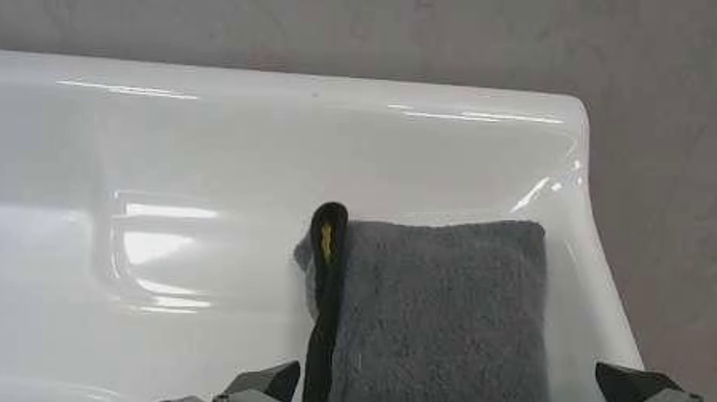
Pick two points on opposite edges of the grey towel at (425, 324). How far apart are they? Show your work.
Actual span ≈ 7.4 cm
Edges: (337, 324), (542, 324)
Apparent span = 542 - 337 = 205 px
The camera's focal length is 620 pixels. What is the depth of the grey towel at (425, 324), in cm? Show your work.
Distance from the camera = focal length * actual span / apparent span = 620 * 7.4 / 205 = 22.4 cm
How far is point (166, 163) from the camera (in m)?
0.28
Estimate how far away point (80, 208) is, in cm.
28.9
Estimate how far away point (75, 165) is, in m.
0.28
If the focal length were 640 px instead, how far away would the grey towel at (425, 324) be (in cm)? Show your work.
Distance from the camera = focal length * actual span / apparent span = 640 * 7.4 / 205 = 23.1 cm
